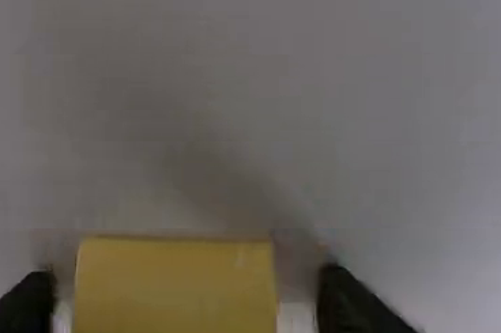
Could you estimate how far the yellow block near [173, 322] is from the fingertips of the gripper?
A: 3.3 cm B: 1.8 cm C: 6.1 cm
B
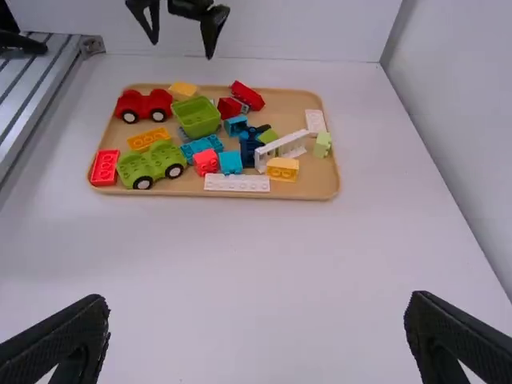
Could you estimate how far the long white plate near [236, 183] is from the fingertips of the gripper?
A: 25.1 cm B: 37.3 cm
B
